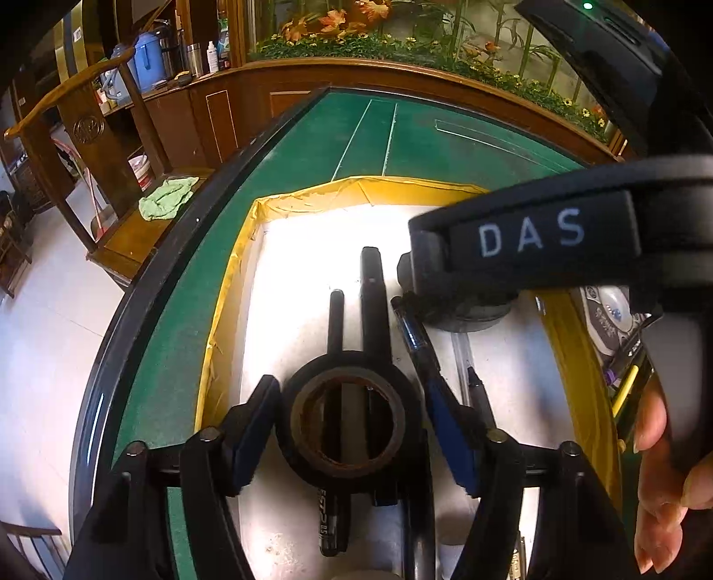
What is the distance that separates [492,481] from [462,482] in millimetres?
14

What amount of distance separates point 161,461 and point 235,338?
0.078 meters

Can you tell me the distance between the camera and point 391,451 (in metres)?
0.095

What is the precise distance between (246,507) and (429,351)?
12.3 cm

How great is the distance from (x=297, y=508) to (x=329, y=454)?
3.3cm

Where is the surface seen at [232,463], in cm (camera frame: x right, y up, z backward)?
(-3.5, -4.5, -6.4)

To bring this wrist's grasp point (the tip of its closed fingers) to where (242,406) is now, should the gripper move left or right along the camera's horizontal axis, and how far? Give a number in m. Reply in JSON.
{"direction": "left", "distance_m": 0.040}

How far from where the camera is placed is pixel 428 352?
14.1cm

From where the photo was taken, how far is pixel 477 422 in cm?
8.0

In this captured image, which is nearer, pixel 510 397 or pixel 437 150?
pixel 510 397

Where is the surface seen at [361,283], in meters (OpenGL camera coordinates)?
(0.005, 0.014, -0.160)

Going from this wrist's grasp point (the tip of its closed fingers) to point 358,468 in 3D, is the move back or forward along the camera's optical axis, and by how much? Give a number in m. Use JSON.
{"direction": "back", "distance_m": 0.039}

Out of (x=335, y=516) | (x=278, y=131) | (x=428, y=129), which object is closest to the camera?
(x=335, y=516)

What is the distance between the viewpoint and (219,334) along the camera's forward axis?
0.379ft

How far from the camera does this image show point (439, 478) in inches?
4.40

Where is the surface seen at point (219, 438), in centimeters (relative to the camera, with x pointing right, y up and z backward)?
(-4.1, -4.0, -7.0)

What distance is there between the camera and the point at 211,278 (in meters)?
0.170

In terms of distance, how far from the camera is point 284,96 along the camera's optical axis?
0.903m

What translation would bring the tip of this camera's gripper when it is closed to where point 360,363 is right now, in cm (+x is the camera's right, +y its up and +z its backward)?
(0.4, 1.1, 1.8)

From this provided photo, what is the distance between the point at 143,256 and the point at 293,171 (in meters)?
0.521

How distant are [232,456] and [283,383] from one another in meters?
0.065

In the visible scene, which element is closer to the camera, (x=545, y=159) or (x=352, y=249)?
(x=352, y=249)

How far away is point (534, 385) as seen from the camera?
13.7 cm

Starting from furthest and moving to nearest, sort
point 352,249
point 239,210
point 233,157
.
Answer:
point 233,157, point 239,210, point 352,249

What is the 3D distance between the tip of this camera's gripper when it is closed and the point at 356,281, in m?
0.062

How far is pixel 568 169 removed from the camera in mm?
337

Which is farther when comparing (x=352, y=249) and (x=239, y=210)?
(x=239, y=210)
